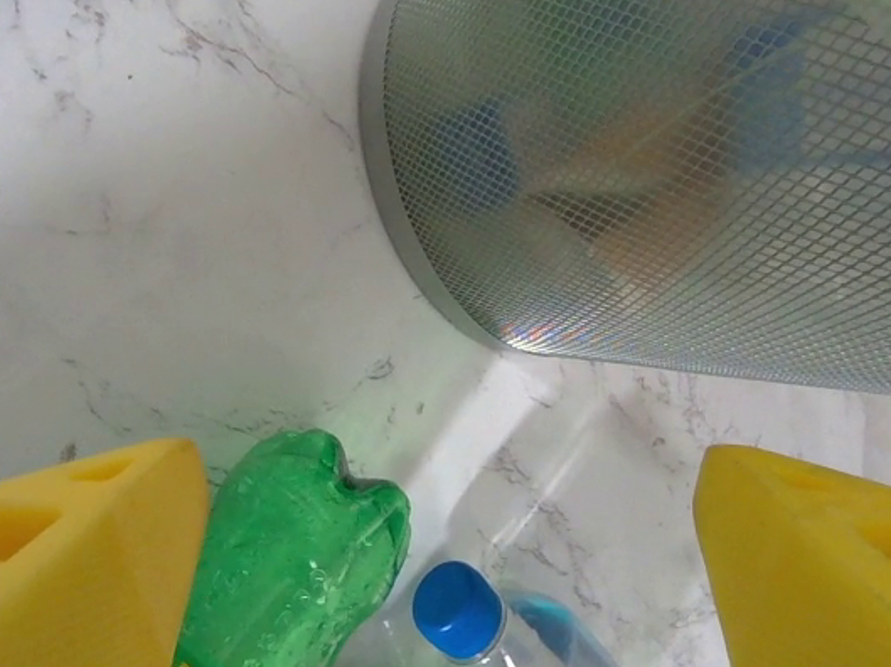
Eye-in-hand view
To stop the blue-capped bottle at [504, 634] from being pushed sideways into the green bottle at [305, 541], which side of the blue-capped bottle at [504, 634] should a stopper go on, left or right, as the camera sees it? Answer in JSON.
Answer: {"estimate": "left"}
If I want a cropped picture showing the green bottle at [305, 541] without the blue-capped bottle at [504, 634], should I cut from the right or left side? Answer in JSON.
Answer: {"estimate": "right"}
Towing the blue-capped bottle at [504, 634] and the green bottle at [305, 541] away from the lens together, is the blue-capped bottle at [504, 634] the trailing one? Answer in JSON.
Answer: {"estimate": "no"}
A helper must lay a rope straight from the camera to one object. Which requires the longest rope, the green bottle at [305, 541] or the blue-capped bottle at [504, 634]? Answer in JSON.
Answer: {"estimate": "the blue-capped bottle"}
